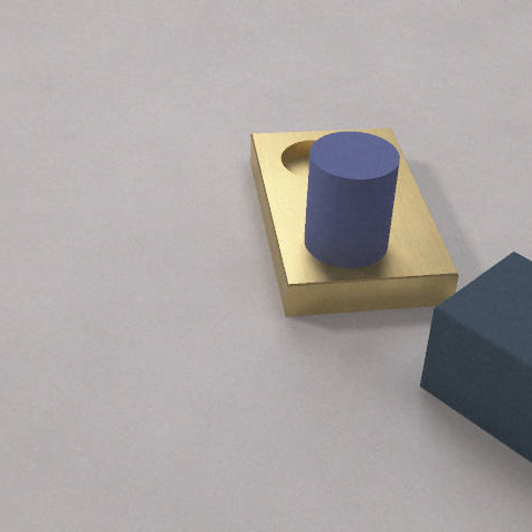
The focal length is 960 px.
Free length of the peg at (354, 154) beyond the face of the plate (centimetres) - 3.2 cm
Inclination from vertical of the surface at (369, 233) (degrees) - 0°
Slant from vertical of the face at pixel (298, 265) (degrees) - 90°
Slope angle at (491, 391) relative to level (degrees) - 90°
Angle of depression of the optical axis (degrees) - 39°
